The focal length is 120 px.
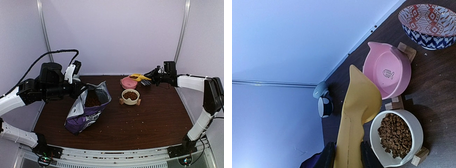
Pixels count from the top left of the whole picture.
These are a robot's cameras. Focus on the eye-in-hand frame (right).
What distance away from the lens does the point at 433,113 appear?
18.4cm

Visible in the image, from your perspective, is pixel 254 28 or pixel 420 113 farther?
pixel 254 28

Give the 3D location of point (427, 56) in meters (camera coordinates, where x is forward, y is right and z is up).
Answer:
(0.202, 0.169, 0.055)

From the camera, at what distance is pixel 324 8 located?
299 mm

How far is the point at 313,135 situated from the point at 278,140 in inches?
10.46

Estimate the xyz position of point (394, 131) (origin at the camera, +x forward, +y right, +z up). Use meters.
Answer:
(0.211, 0.097, -0.097)

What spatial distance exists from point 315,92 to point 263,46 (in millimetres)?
369

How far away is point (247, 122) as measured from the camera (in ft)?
1.96

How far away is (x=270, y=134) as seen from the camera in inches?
25.82

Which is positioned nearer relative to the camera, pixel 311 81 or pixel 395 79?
pixel 395 79

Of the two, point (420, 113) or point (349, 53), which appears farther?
point (349, 53)

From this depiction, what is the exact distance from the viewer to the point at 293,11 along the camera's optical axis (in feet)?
0.94

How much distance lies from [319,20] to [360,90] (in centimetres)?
31.5

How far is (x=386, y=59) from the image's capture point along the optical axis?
0.27 m

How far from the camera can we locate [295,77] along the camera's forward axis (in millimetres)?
761

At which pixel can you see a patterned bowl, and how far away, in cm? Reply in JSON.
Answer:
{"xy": [428, 24], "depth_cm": 18.2}

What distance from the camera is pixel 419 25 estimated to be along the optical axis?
19.0cm

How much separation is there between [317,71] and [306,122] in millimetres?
393
